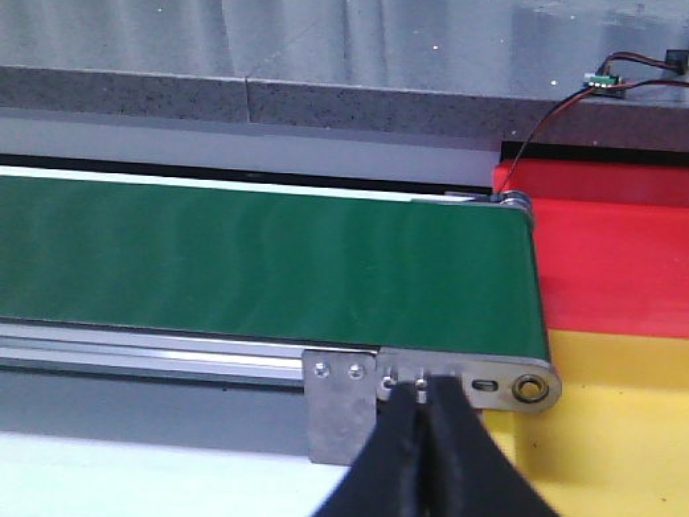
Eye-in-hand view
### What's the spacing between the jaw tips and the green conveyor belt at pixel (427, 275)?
The gap between the jaw tips and the green conveyor belt at pixel (427, 275) is about 23.0 centimeters.

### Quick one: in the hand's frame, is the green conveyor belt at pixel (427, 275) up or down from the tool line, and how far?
In the end effector's frame, the vertical correction needed to align with the green conveyor belt at pixel (427, 275) is 6.1 centimeters down.

